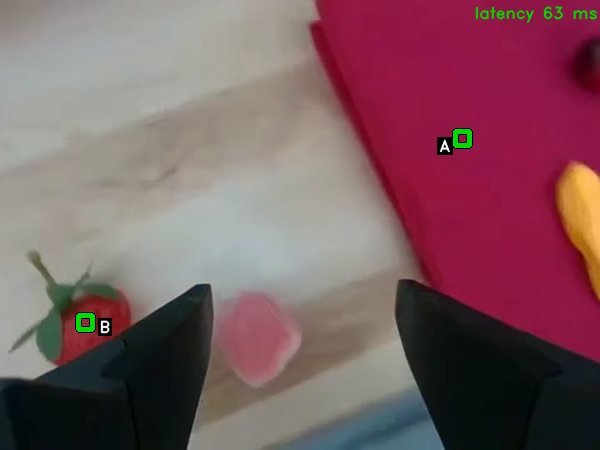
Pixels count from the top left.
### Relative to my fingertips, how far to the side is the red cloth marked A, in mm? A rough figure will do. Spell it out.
right: eighty-one millimetres

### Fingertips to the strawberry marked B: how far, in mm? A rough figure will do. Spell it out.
seventy-nine millimetres

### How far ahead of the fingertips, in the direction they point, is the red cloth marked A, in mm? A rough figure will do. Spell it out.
ninety-four millimetres

